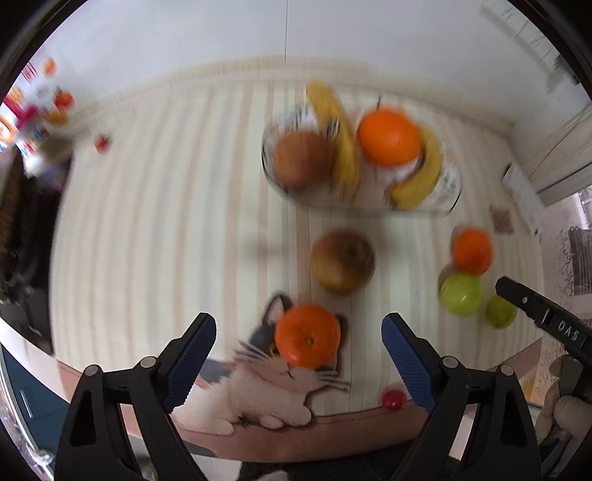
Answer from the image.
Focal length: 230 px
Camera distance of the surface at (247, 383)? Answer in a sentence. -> Along the camera's viewing axis, the surface at (247, 383) is 22.5 centimeters out.
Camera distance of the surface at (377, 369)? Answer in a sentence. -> Along the camera's viewing axis, the surface at (377, 369) is 23.5 centimeters out.
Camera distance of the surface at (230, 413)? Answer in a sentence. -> Along the camera's viewing axis, the surface at (230, 413) is 21.5 centimeters out.
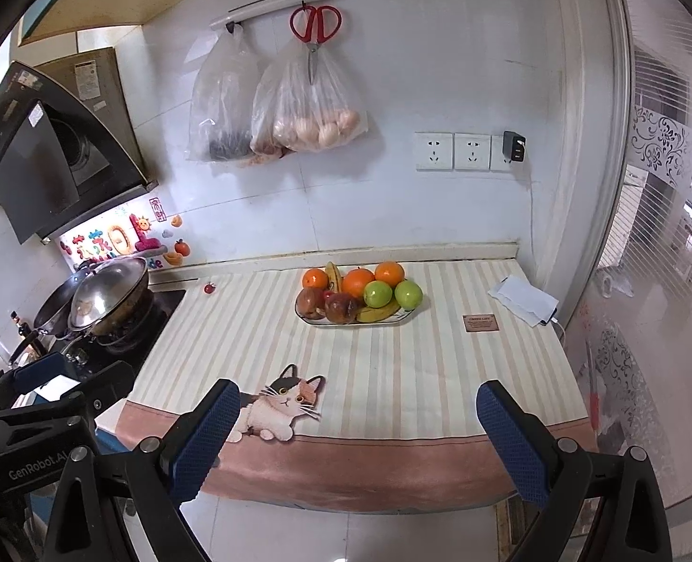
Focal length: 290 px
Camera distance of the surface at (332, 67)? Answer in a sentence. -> Along the camera's viewing axis, the surface at (332, 67) is 46.7 centimeters out.
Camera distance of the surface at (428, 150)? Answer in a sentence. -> Along the camera's viewing axis, the surface at (428, 150) is 60.3 centimeters out.
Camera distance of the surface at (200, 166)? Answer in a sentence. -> Along the camera's viewing axis, the surface at (200, 166) is 66.5 centimeters out.
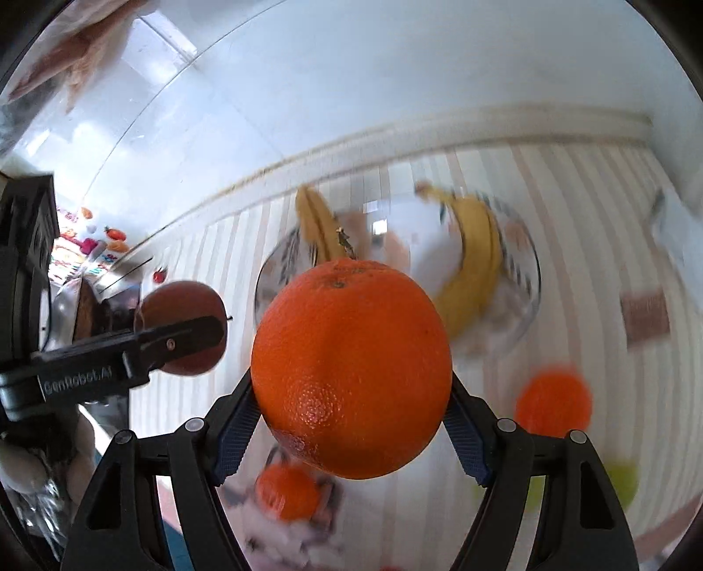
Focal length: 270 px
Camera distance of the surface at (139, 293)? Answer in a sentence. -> Along the camera's viewing axis, the surface at (139, 293) is 49.7 centimeters out.
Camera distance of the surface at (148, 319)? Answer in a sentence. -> Along the camera's viewing axis, the surface at (148, 319) is 14.2 centimeters out.
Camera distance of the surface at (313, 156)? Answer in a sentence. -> Along the camera's viewing axis, the surface at (313, 156) is 30.4 centimeters out.
